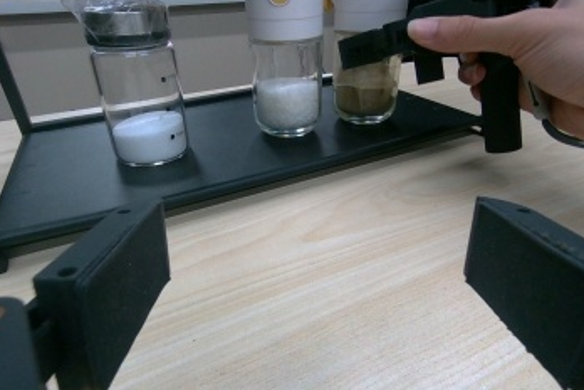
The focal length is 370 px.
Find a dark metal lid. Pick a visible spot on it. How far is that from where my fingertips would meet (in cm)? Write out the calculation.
Where the fingertips would meet: at (317, 212), depth ≈ 11.4 cm
Dark metal lid: at (126, 24), depth ≈ 22.6 cm
Ahead = object depth − fingertip depth = 22.6 − 11.4 = 11.2 cm
Right of the fingertips ≈ -10.9 cm
Down from the fingertips ≈ -11.0 cm
Straight-line distance = √(ahead² + right² + down²) = √(11.2² + (-10.9)² + (-11.0)²) = 19.1 cm
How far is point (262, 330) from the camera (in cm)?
15.6
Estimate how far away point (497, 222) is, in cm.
8.5
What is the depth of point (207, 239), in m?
0.212
